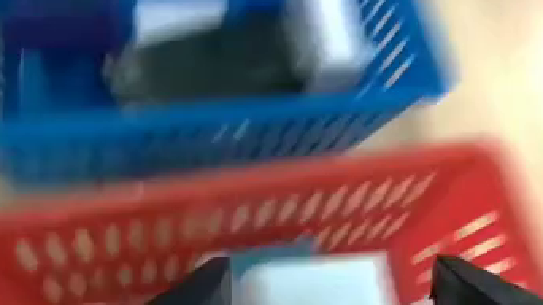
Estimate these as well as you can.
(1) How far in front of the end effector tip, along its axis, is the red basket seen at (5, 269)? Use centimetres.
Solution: About 2.4 cm along the axis.
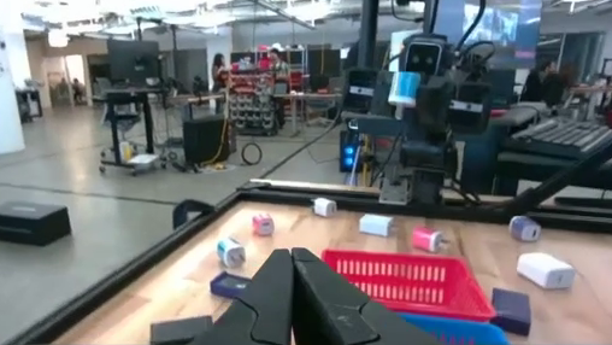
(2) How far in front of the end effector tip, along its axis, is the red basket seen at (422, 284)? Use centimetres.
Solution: About 28.1 cm along the axis.
